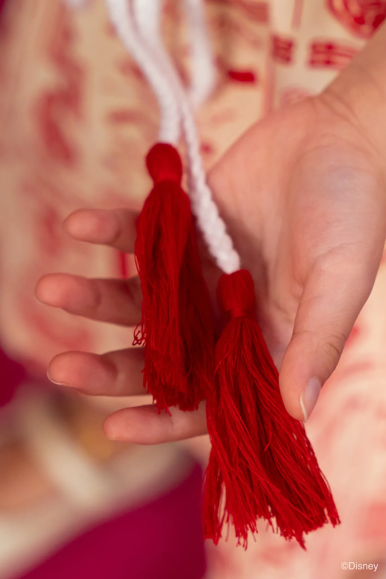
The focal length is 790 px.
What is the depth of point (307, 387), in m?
0.225
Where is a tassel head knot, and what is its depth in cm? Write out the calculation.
Location: (237, 294)
Edges: (234, 272), (241, 317)
Apparent size = sqrt((241 - 234)**2 + (317 - 272)**2) = 46 px
Actual size ~ 1.6 cm
Depth = focal length * actual size / apparent size = 790 * 1.6 / 46 = 27.5 cm
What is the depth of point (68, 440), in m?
0.360
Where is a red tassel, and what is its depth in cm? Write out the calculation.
Location: (257, 436)
Edges: (227, 276), (287, 538)
Apparent size = sqrt((287 - 227)**2 + (538 - 276)**2) = 269 px
Actual size ~ 8.6 cm
Depth = focal length * actual size / apparent size = 790 * 8.6 / 269 = 25.3 cm
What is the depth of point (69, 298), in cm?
28.6
